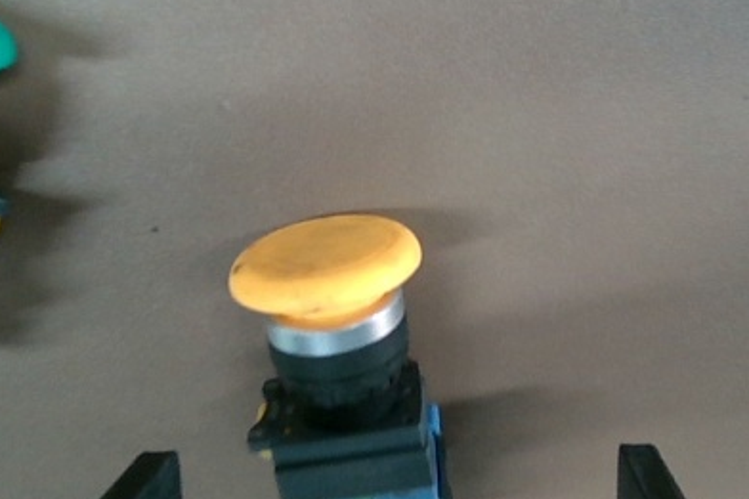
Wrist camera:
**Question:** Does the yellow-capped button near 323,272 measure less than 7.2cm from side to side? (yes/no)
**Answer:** yes

